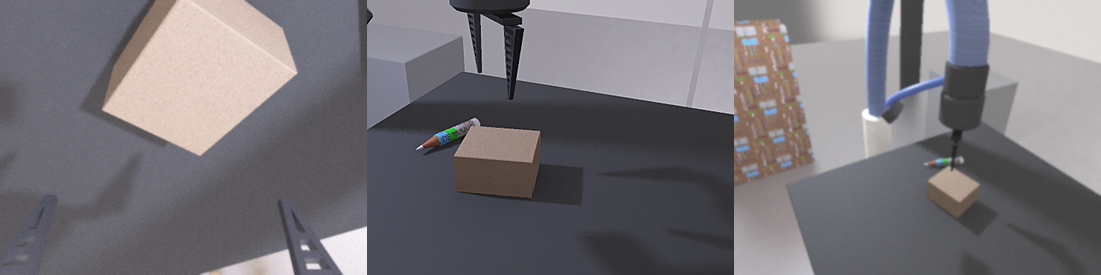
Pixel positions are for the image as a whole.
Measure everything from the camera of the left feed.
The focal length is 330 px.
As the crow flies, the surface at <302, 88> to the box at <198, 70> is 4.0 inches.
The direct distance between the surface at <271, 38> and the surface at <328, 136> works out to 5.0 inches.
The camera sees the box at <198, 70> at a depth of 6.8 inches.
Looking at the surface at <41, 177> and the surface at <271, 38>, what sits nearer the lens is the surface at <271, 38>.
